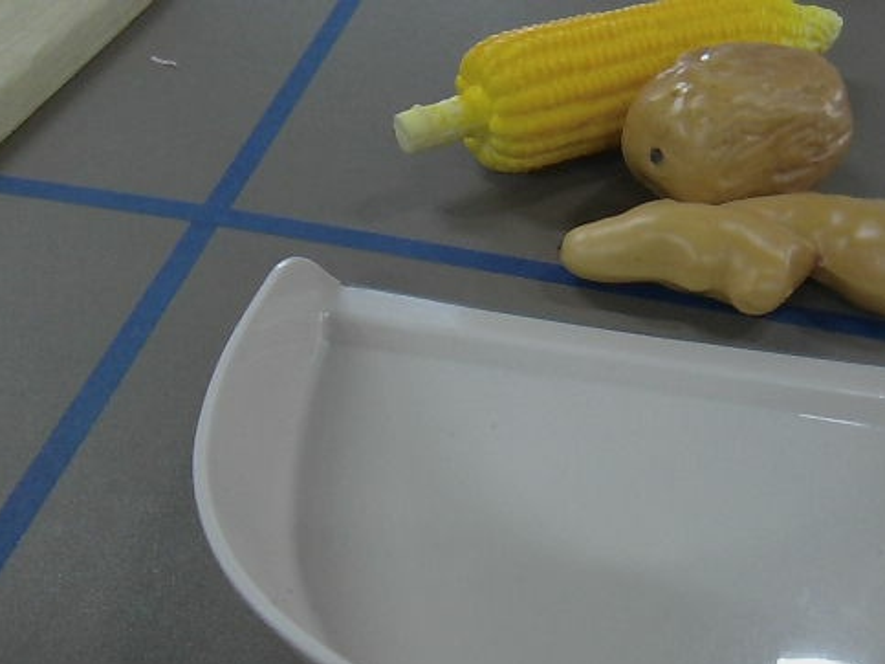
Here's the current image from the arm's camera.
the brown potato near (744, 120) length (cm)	8.2
